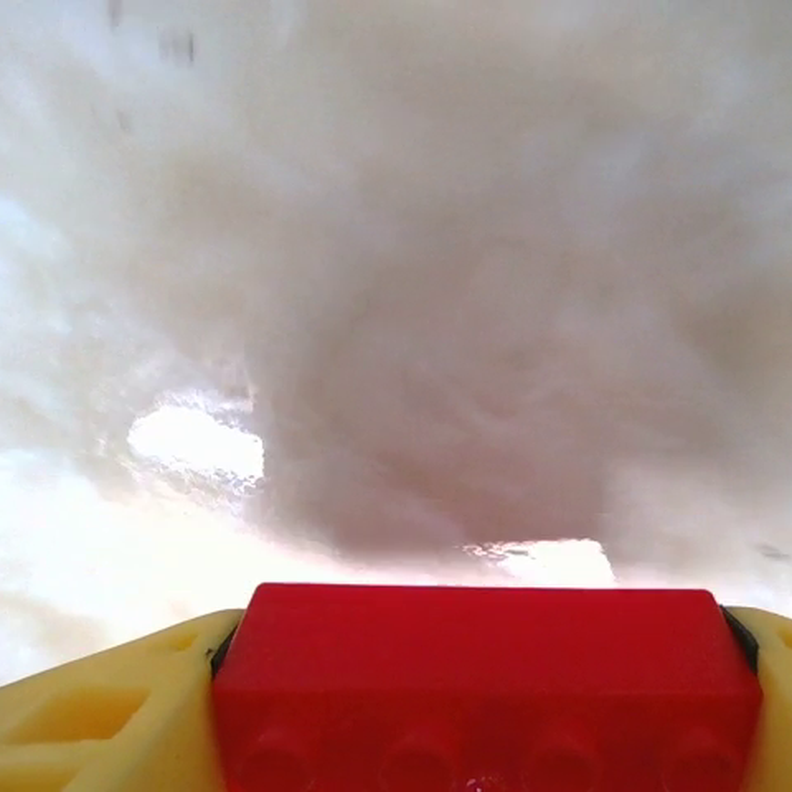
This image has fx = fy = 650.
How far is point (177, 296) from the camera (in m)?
0.107
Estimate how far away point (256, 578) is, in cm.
12.4
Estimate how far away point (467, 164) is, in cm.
10.3
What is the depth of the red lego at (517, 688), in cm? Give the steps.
Physical span ≈ 6.4 cm
Opposite edges: (215, 688), (759, 688)
Span in the image = 759 − 215 = 544 px
Distance from the camera = focal length × physical span / span in the image = 650 × 6.4 / 544 = 7.6 cm
